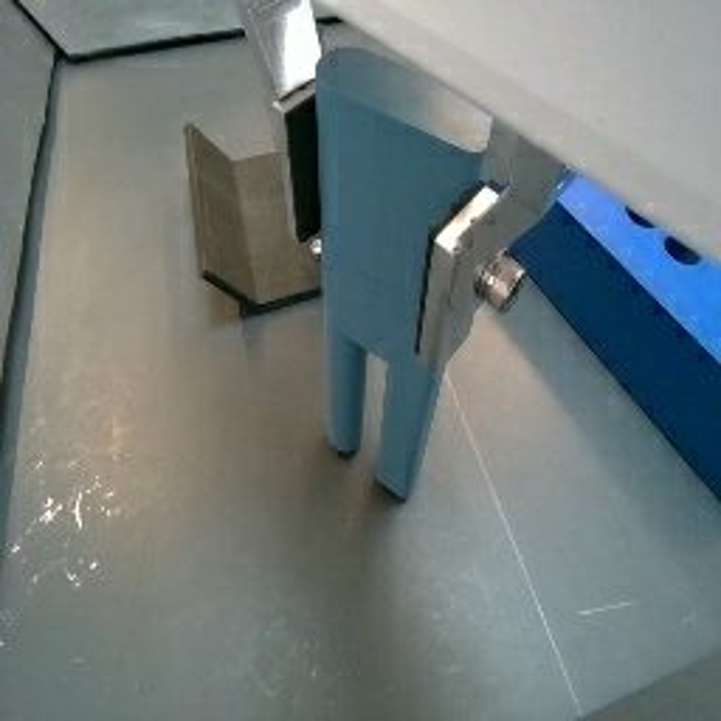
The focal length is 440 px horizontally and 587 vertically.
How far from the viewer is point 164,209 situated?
1.075 ft

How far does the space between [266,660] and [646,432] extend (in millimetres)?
222

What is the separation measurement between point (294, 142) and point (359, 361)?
0.08 m

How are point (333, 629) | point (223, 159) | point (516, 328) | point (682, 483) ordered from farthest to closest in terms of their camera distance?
1. point (223, 159)
2. point (516, 328)
3. point (682, 483)
4. point (333, 629)

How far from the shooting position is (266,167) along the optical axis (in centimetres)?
34.1

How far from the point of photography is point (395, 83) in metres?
0.12

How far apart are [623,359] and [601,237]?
2.15 inches

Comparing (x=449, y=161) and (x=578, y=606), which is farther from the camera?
(x=578, y=606)

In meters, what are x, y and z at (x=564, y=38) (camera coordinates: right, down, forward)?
(0.030, -0.035, 0.062)

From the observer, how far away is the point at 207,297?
28.9 centimetres

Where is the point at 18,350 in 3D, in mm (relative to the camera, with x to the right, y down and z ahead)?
(-206, -4, 268)

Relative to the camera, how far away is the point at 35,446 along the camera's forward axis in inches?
9.40

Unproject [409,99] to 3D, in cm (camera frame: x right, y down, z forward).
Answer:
(1.6, -5.3, 11.9)

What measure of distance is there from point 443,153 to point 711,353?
0.596 ft

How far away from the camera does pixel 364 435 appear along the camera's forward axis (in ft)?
0.80

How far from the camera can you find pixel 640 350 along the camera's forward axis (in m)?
0.24

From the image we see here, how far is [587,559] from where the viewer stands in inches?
8.42

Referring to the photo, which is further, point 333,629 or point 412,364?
point 333,629

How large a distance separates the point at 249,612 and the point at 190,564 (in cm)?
3.5

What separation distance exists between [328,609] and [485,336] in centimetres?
15.5

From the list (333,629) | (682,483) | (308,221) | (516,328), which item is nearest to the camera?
(308,221)

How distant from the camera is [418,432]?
7.52 inches

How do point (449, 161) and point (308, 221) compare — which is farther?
point (308, 221)
